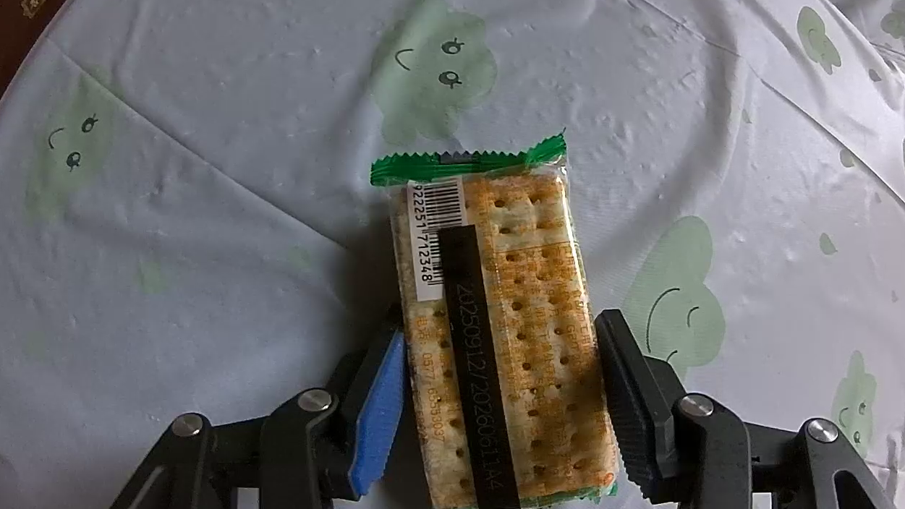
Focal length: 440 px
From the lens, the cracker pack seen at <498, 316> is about 106 mm away.
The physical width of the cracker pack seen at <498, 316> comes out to 46 mm.
